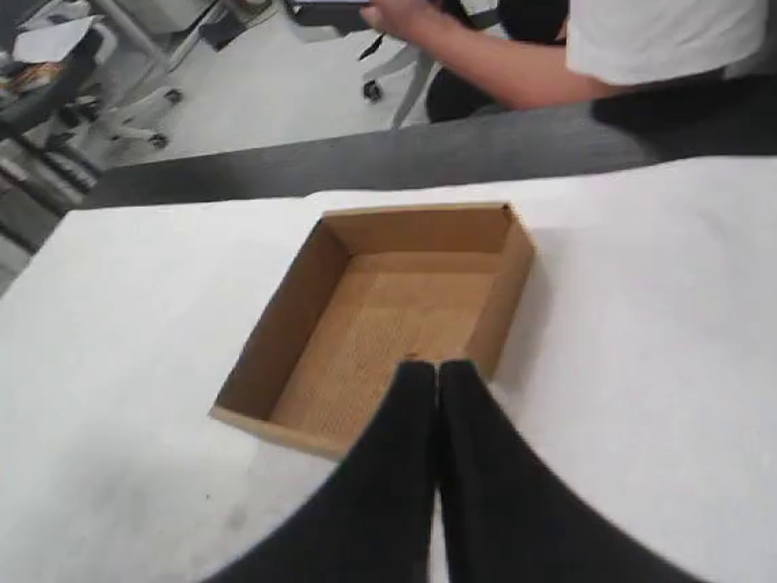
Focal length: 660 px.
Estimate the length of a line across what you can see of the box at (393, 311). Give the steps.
Physical size ≈ 15.4 cm
Edge pixels: (318, 452), (451, 206)
Apparent size = √((451 - 318)² + (452 - 206)²) = 280 px
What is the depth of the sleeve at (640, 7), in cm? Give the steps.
Physical size ≈ 11.4 cm
Edge pixels: (571, 7), (766, 7)
Apparent size = 766 - 571 = 195 px
Depth = focal length × physical size / apparent size = 660 × 11.4 / 195 = 38.6 cm
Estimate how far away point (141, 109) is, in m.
3.167
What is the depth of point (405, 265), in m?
0.440
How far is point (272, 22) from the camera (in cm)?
317.3
